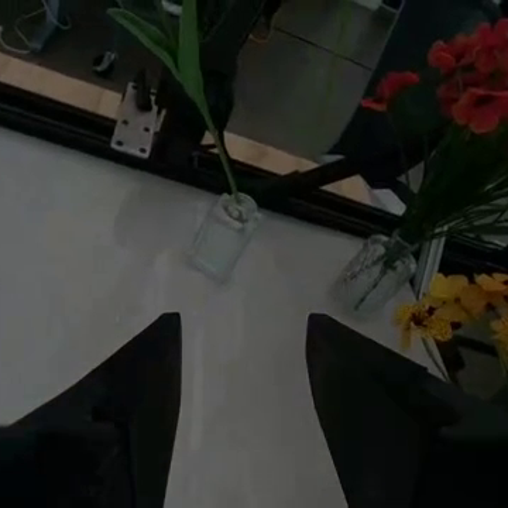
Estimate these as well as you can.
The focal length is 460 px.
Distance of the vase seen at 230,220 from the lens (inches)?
18.9 inches.

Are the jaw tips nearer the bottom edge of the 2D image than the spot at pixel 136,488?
No.

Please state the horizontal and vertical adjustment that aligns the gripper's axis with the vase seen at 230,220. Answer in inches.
Right: 0.5 inches; down: 2.8 inches.

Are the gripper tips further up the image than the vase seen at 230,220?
No.

